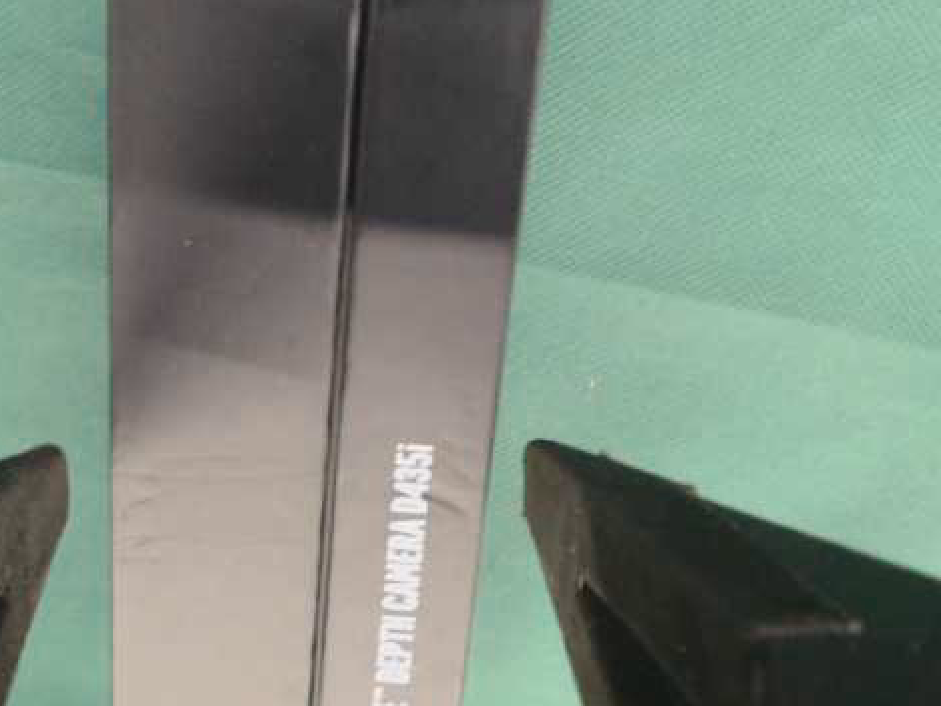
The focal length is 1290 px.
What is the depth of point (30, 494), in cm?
15.1
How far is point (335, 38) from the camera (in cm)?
15.2
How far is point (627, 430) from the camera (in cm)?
26.1
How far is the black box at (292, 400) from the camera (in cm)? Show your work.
Actual size ≈ 5.1 cm
Opposite edges: (114, 400), (498, 400)
Size in pixels = 498 − 114 = 384 px
Distance = focal length × actual size ÷ size in pixels = 1290 × 5.1 ÷ 384 = 17.1 cm
